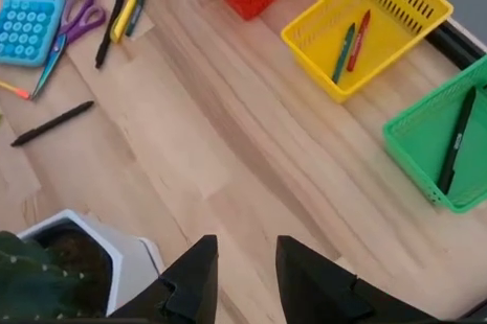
To grab the yellow bin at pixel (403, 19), do I steer left or right? -> right
How far should the end effector advance along its axis to be level with the yellow bin (cm)? -> 37.0
Vertical offset of the yellow bin w.r.t. gripper axis, tool frame. Give it in cm. Use signs: + is down. -> -10.8
